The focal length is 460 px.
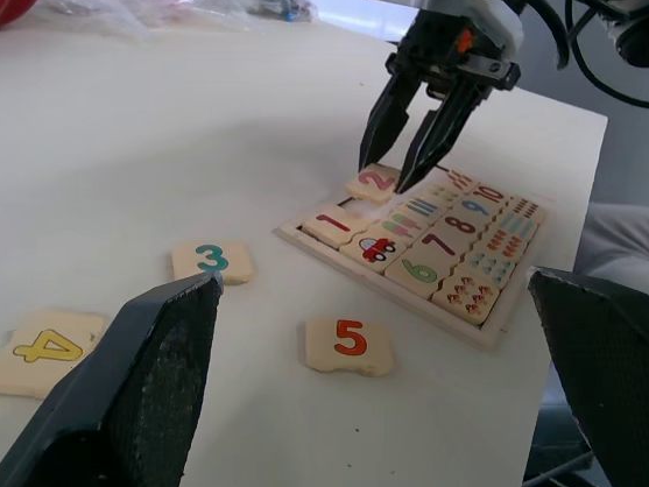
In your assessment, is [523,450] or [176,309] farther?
[523,450]

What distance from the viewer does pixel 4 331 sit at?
0.167 m

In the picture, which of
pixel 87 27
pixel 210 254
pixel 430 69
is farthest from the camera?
pixel 87 27

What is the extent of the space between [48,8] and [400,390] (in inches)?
20.73

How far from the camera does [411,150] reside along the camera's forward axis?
27.1cm

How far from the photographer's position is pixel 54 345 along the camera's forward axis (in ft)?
0.531

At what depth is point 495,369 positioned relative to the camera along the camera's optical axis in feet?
0.672

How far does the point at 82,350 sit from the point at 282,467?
0.082 meters

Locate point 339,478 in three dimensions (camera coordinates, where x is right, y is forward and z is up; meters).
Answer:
(0.005, 0.148, -0.076)

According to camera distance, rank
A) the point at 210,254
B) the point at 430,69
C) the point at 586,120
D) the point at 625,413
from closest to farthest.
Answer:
the point at 625,413, the point at 210,254, the point at 430,69, the point at 586,120

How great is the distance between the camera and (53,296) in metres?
0.186

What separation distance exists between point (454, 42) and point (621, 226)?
2.829 ft

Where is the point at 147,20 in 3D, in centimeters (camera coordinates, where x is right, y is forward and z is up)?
(-21.8, 56.3, 27.4)

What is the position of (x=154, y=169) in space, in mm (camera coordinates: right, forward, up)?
(-106, 288, 46)

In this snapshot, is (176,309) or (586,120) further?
(586,120)

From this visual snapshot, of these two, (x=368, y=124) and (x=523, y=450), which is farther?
(x=368, y=124)

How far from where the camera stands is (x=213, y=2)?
0.652 meters

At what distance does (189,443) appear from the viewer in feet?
0.275

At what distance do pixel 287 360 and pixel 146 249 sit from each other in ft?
0.299

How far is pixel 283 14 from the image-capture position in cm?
82.5

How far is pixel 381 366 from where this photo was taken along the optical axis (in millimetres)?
187

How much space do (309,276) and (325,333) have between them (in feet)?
0.146
